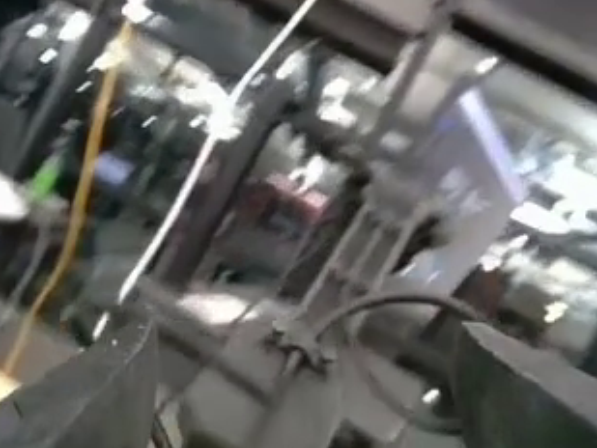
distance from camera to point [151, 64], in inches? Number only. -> 125.9
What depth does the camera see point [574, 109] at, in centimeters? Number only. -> 330.0
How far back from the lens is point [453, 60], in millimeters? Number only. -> 3247
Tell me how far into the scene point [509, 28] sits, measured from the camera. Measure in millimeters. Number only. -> 3089
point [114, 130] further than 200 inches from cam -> No.
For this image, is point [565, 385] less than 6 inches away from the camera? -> Yes.
